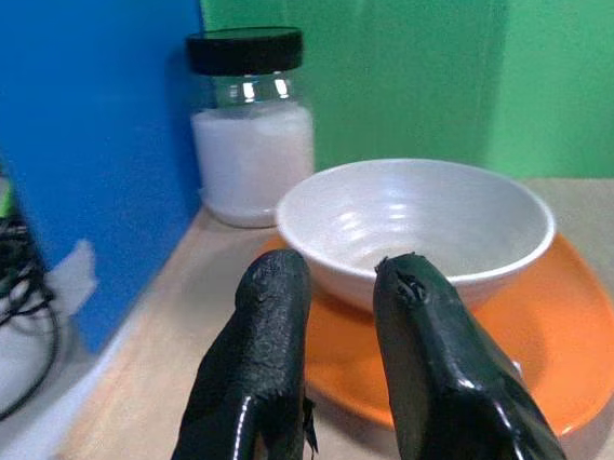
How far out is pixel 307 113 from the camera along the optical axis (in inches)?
15.04

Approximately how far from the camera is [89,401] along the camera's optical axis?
0.235m

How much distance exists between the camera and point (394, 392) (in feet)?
0.276

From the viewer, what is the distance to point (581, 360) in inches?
8.95

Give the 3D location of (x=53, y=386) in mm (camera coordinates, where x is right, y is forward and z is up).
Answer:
(-143, 245, -88)

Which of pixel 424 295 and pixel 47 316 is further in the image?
pixel 47 316

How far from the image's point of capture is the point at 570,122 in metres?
0.425

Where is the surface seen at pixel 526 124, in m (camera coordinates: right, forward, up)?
(0.214, 0.429, 0.102)

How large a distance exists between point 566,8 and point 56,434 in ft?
1.584

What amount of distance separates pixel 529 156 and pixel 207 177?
317 mm

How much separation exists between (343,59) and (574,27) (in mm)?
202

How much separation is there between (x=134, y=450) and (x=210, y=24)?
0.358 m

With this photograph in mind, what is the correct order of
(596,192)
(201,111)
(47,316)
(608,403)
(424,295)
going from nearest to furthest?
(424,295) < (608,403) < (47,316) < (201,111) < (596,192)

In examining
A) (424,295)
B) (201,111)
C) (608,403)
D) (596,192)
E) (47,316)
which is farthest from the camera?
(596,192)

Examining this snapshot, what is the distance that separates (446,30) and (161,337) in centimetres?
34.7

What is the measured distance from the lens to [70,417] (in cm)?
22.6

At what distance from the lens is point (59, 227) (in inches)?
9.17

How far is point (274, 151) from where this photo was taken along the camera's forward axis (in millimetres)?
362

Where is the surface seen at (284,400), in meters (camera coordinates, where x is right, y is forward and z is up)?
(-0.003, 0.060, -0.023)

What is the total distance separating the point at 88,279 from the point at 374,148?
0.976 ft

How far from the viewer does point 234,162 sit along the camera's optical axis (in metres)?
0.362

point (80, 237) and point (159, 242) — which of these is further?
point (159, 242)

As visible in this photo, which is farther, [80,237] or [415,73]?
[415,73]
